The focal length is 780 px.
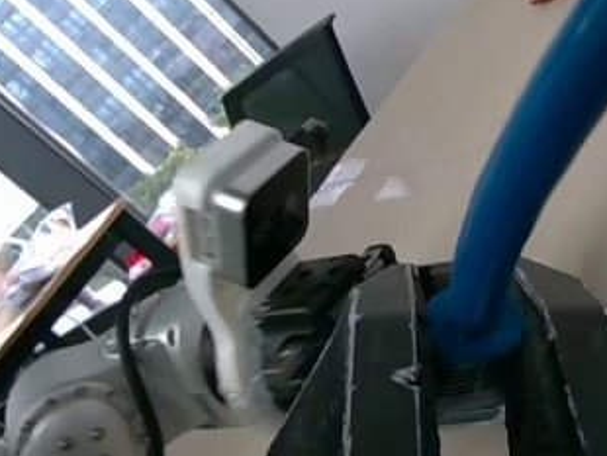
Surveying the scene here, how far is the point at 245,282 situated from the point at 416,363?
197 mm

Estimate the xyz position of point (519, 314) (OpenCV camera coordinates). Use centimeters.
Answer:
(2.3, 0.9, 8.0)

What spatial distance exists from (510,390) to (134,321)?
0.842 ft

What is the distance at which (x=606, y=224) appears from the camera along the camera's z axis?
336mm

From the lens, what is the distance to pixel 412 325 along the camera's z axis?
7.7 cm

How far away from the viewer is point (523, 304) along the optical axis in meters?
0.081

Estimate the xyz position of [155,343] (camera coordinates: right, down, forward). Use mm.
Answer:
(-56, 44, 306)

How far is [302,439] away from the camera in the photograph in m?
0.066

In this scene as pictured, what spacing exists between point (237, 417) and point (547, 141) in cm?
25.8

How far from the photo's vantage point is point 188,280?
0.914ft

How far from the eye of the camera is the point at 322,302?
0.921 ft

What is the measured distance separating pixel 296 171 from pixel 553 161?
21.4cm

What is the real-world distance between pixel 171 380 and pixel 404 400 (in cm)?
25.0

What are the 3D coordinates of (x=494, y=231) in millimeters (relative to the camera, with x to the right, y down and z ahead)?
(17, 0, 67)

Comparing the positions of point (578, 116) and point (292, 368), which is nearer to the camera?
point (578, 116)

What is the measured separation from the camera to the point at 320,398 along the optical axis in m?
0.070

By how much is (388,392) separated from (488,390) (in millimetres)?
17

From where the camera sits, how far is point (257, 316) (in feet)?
0.924

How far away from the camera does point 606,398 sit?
0.214 ft
